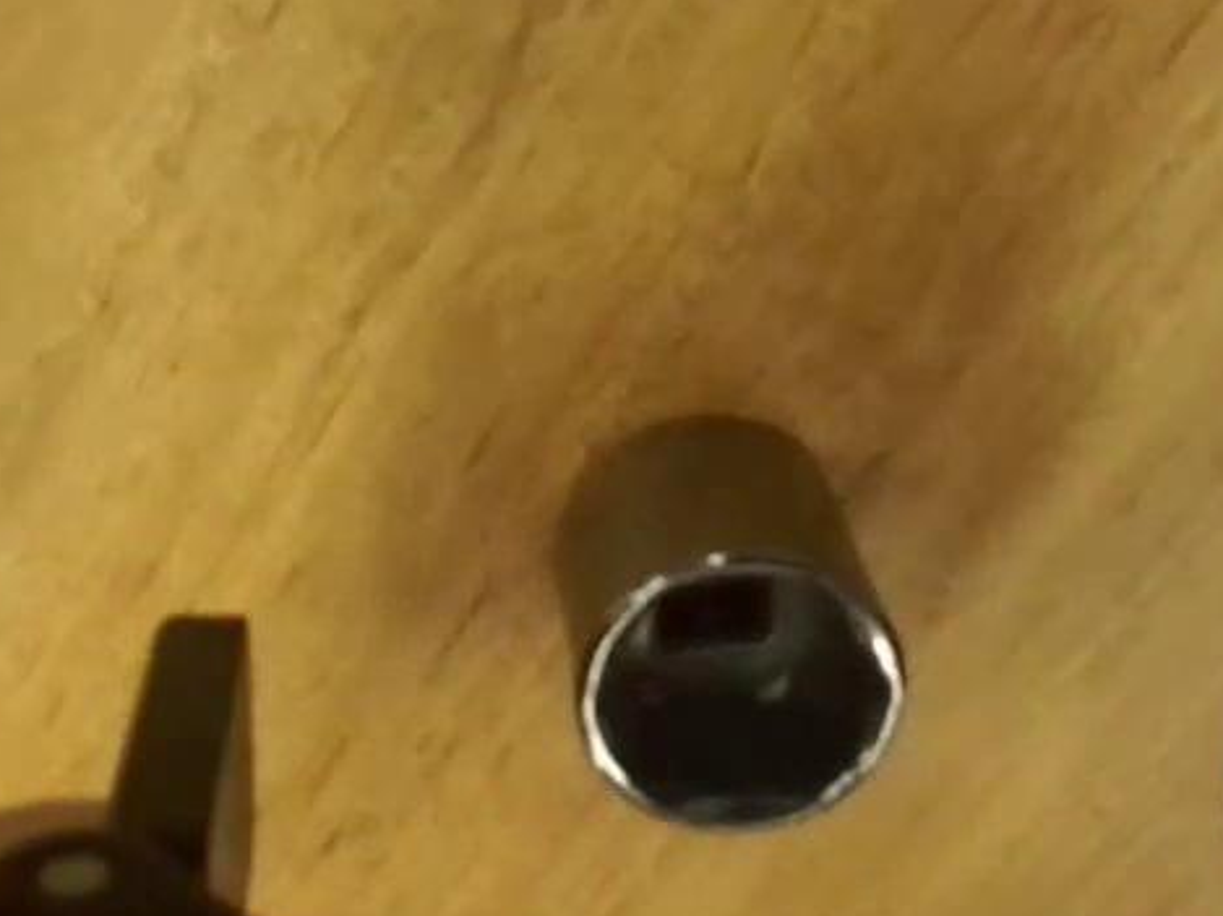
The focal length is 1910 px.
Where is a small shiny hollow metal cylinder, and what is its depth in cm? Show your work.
Location: (736, 645)
Edge pixels: (699, 415), (760, 826)
Apparent size = √((760 - 699)² + (826 - 415)²) = 416 px
Real size ≈ 3.7 cm
Distance from the camera = focal length × real size / apparent size = 1910 × 3.7 / 416 = 17.0 cm
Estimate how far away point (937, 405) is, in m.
0.17
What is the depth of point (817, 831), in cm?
19.5
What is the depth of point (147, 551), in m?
0.18
